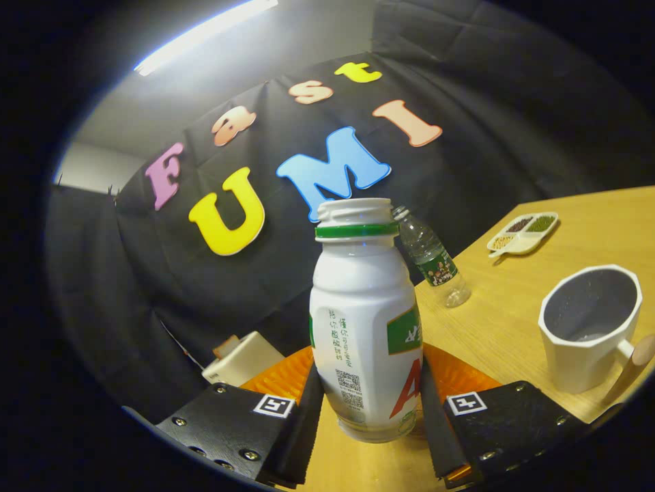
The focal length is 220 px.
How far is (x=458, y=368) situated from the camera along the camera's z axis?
0.261ft

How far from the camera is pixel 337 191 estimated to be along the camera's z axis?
2.468ft

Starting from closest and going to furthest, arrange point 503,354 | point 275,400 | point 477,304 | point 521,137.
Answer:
point 275,400 < point 503,354 < point 477,304 < point 521,137

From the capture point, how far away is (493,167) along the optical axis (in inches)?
24.98

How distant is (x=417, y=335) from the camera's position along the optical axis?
87 millimetres

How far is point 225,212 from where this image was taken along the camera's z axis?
0.793m

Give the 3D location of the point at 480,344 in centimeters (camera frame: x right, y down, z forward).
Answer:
(16.0, 12.4, 17.7)

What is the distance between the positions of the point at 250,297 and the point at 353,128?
2.664 feet

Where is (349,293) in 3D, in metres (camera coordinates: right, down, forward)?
(0.008, 0.021, 0.083)

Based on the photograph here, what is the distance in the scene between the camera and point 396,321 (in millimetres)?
81

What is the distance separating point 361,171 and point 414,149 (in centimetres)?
22.8

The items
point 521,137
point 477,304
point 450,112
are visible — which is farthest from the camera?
point 450,112

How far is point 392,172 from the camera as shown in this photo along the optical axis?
73.2 cm

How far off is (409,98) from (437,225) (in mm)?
672

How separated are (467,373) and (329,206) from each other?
0.109 metres

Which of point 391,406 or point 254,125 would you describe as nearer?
point 391,406

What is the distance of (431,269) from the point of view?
320 mm

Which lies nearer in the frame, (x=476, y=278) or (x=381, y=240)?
(x=381, y=240)

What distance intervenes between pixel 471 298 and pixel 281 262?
60.3 centimetres

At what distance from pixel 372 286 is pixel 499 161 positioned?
91.6 cm

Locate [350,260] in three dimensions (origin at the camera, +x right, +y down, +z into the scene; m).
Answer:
(0.009, 0.006, 0.086)

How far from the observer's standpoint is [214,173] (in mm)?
817

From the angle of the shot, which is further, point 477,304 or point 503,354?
point 477,304
